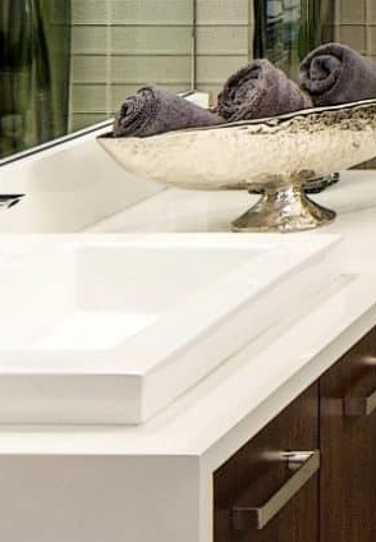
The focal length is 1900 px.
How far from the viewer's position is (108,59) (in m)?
2.83

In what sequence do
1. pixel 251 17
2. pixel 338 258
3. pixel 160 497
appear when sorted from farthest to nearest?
pixel 251 17 > pixel 338 258 > pixel 160 497

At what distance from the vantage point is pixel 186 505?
143cm

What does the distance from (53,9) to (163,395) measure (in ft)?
3.68

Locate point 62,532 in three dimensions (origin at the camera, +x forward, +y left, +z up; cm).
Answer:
(143, 9, -20)

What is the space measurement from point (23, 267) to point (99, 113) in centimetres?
74

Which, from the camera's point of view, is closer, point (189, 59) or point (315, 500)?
point (315, 500)

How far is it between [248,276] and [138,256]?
0.26 metres

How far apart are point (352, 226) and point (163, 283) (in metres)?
0.49

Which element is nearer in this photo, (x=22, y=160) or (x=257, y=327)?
(x=257, y=327)

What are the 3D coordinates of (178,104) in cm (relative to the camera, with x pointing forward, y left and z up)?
(250, 1, 22)

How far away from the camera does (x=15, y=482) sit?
4.71 ft

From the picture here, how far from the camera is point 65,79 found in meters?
2.66

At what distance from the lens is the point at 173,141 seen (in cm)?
247

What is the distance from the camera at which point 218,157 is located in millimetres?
2493

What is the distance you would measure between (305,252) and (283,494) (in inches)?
18.9

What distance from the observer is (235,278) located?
198cm

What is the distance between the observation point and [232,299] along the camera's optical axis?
1.85 meters

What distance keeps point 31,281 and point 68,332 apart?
0.08 metres

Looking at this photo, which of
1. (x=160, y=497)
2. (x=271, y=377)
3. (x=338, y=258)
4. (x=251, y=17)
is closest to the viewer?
(x=160, y=497)

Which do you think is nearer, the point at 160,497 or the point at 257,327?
the point at 160,497

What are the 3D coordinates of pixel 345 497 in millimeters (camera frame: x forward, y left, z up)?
(2018, -165, -238)

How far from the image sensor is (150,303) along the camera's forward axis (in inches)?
87.0
